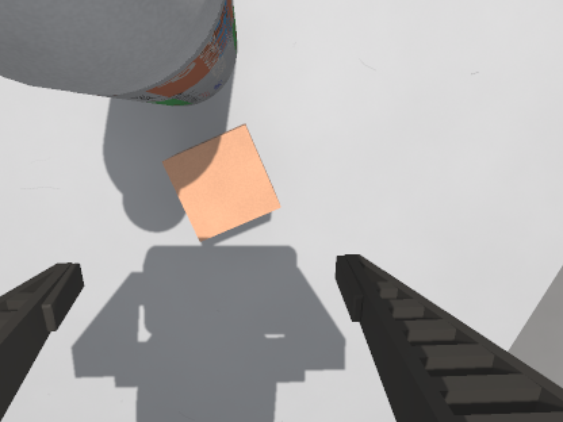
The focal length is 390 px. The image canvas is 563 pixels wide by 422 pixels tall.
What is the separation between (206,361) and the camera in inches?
8.41

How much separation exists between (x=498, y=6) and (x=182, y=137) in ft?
0.524

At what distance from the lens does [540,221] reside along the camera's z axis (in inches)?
8.31

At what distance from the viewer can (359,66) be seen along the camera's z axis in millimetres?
184

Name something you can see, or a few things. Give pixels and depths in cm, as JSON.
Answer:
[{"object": "block", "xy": [222, 183], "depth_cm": 15.5}]

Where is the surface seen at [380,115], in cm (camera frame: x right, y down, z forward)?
(4.7, -4.6, 19.1)

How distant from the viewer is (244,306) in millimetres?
208

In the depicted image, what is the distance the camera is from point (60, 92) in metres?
0.174

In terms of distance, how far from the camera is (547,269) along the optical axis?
218 millimetres

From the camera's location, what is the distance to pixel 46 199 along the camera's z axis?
185mm

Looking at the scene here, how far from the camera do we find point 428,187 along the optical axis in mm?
201

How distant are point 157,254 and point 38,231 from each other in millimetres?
61

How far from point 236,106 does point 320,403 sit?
0.542 ft

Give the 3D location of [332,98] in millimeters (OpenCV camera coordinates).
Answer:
(24, -54, 186)
